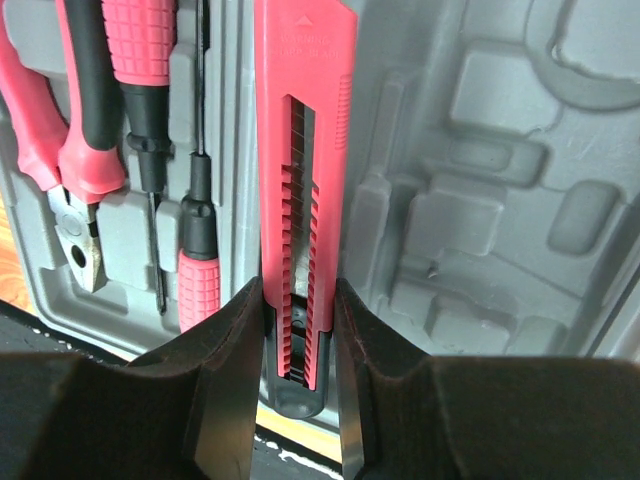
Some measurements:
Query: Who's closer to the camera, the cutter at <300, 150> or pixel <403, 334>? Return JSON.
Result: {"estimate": "cutter at <300, 150>"}
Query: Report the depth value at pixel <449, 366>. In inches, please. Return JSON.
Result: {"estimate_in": 1.3}
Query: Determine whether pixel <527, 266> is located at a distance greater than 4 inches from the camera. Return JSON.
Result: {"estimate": true}
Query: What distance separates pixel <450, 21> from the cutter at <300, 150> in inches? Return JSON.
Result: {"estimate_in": 2.3}
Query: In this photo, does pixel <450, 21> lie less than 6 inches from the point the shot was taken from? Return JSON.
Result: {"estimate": true}
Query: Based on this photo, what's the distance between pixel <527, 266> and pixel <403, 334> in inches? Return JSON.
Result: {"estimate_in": 2.0}
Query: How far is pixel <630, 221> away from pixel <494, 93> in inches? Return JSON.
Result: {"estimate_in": 2.1}
